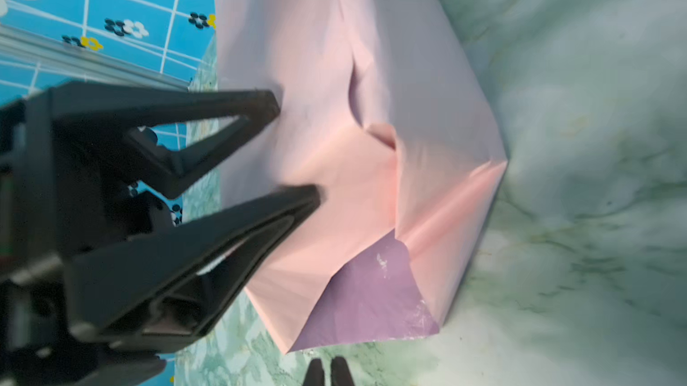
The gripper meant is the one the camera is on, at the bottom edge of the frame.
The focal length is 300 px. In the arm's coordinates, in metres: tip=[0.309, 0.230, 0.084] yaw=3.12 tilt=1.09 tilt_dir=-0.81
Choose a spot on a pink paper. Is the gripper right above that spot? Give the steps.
Pink paper: pixel (335, 30)
Going straight down, the gripper lands at: (455, 340)
Offset right in the image ≈ 0.017 m (measured parallel to the ground, though from here the point appears left of the landing spot)
Offset up in the image ≈ 0.101 m
Image right, in the arm's axes = (cos(yaw), sin(yaw)) = (cos(3.12), sin(3.12)) = (-1.000, 0.022)
Image up, in the arm's axes = (-sin(yaw), cos(yaw)) = (-0.022, -1.000)
Move = offset right · image right + offset up · image up = 0.017 · (-1.000, 0.022) + 0.101 · (-0.022, -1.000) = (-0.019, -0.101) m
New position = tip + move = (0.309, 0.230) + (-0.019, -0.101) = (0.290, 0.129) m
Length of the move = √((-0.019)² + (-0.101)²) = 0.103 m
Lined up (within 0.02 m)? 0.103 ≥ 0.02, so no
